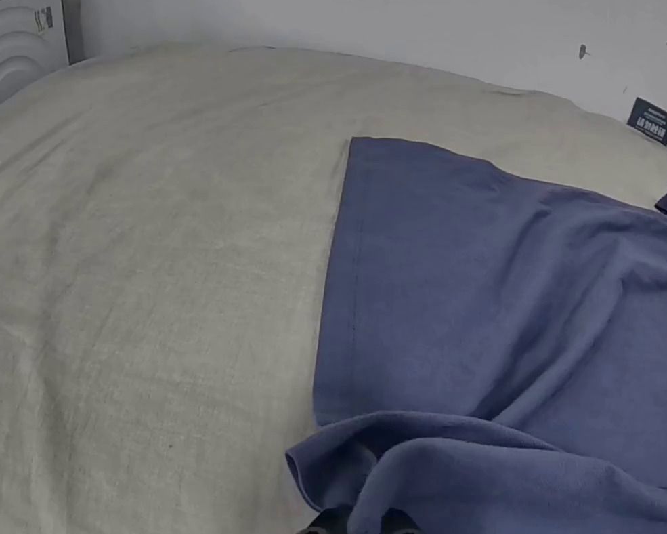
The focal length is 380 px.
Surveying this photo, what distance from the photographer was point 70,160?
1.250 feet

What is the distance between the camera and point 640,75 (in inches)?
32.83

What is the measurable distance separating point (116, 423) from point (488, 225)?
30.5 centimetres

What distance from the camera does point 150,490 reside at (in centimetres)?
13.8

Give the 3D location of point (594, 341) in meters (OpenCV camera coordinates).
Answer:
(0.182, 0.044, 0.223)

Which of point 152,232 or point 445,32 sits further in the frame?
point 445,32

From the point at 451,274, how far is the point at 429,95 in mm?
495

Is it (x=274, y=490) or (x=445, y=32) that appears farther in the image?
(x=445, y=32)

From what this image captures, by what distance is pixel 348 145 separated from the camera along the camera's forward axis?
40.8 cm

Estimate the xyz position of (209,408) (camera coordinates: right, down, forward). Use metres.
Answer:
(-0.062, 0.067, 0.173)

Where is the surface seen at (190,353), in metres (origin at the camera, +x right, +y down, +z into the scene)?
(-0.079, 0.044, 0.197)

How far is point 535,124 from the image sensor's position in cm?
61.5

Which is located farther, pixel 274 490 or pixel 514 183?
pixel 514 183

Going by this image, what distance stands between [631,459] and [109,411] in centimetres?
29.7

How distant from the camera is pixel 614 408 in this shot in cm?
18.7

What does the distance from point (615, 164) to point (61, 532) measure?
798mm

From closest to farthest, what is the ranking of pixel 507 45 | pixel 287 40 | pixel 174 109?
pixel 174 109 → pixel 507 45 → pixel 287 40

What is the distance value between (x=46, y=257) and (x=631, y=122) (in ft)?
4.62

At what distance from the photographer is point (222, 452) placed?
6.17 inches

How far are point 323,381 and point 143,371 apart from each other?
0.322 feet

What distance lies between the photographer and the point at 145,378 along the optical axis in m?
0.18

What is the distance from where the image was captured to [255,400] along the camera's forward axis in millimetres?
179

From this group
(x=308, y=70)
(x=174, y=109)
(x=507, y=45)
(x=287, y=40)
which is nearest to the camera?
(x=174, y=109)
